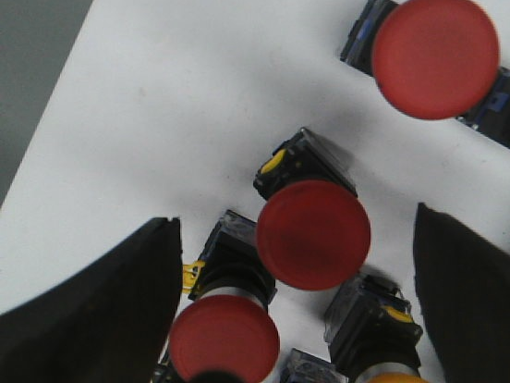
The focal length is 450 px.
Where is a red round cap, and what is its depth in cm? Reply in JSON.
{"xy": [436, 44], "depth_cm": 13.6}
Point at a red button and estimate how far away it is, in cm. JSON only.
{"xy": [224, 332], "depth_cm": 15.6}
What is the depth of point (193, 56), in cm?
20.9
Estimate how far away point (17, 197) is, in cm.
22.2
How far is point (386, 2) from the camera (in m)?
0.17
